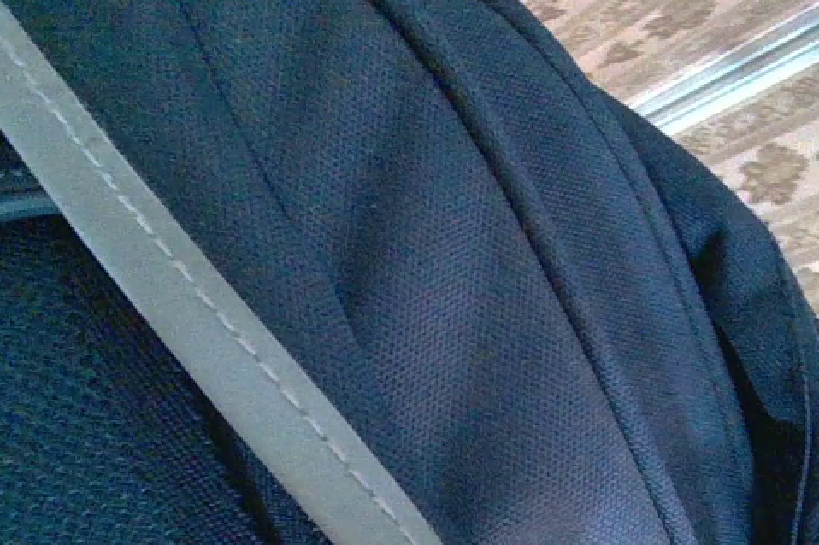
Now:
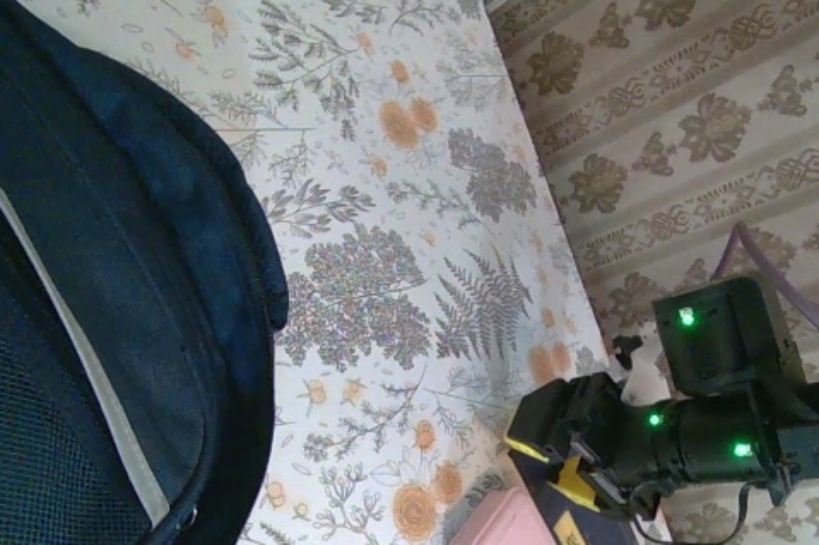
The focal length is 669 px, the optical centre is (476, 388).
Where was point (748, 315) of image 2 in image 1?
moved
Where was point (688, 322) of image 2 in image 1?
moved
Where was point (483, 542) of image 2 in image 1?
out of view
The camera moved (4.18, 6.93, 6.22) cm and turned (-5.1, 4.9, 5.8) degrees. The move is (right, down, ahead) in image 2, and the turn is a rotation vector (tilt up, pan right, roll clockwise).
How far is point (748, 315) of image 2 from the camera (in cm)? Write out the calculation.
Match in image 1: it moved, so can't triangulate
Depth by eye ~ 37.5 cm
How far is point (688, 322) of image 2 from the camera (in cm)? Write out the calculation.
Match in image 1: it moved, so can't triangulate
Depth by eye ~ 38.6 cm
